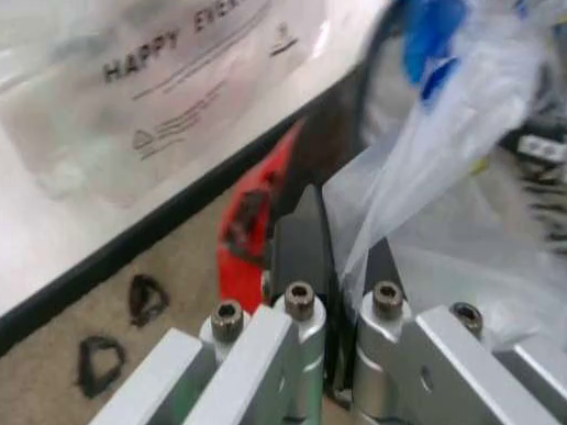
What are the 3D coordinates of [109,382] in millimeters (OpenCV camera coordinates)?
(-234, 172, 486)

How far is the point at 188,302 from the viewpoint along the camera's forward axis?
21.46 inches

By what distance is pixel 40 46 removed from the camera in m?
0.275

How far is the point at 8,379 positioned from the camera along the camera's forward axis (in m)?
0.476

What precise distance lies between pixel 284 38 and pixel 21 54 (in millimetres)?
259

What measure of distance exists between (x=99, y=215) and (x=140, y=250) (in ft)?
0.316

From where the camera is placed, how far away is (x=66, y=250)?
0.477 meters

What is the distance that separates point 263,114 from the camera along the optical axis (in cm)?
60.1

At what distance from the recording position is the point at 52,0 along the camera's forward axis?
265 millimetres

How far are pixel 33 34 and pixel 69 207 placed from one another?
0.212 m

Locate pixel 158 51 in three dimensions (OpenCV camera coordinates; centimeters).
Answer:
(-11.2, -10.9, 32.1)

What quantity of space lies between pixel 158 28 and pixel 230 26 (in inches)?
2.97

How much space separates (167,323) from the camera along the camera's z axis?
20.72 inches

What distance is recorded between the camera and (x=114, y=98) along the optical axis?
0.319m

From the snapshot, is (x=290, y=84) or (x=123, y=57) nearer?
(x=123, y=57)

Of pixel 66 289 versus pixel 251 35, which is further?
pixel 66 289

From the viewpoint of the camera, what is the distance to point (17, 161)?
0.372 metres

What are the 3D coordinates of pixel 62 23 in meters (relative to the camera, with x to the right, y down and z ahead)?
(-0.169, -0.109, 0.274)

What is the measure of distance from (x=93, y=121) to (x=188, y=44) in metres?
0.099

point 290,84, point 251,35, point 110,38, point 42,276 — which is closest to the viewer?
point 110,38

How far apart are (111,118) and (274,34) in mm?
191

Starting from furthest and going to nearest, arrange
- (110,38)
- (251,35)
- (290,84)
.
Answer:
1. (290,84)
2. (251,35)
3. (110,38)

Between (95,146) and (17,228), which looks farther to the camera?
(17,228)
